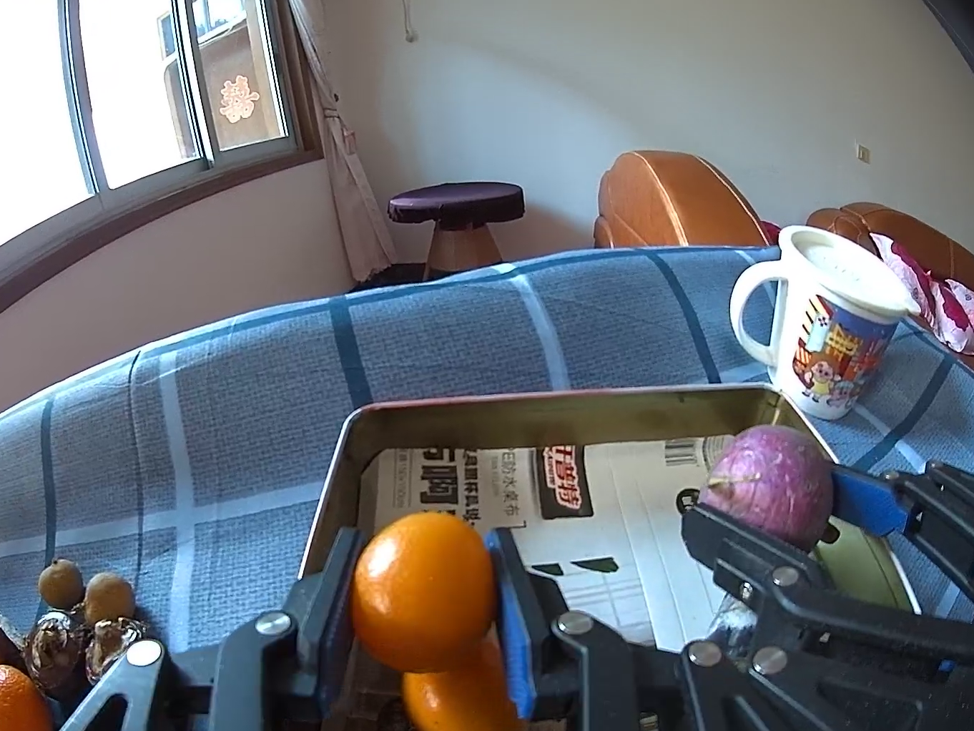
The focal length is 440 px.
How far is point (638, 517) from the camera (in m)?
0.168
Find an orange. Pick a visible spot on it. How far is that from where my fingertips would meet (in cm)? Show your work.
Where the fingertips would meet: pixel (423, 545), depth ~ 13.1 cm
Orange: pixel (422, 604), depth ~ 8.7 cm
Ahead = object depth - fingertip depth = 8.7 - 13.1 = -4.4 cm
Right of the fingertips ~ 0.0 cm
Down from the fingertips ~ 0.2 cm
Total distance = sqrt(ahead**2 + right**2 + down**2) = sqrt((-4.4)**2 + 0.0**2 + 0.2**2) = 4.4 cm
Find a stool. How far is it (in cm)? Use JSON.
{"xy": [463, 210], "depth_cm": 162.6}
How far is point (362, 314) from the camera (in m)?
0.230
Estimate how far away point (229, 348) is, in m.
0.221
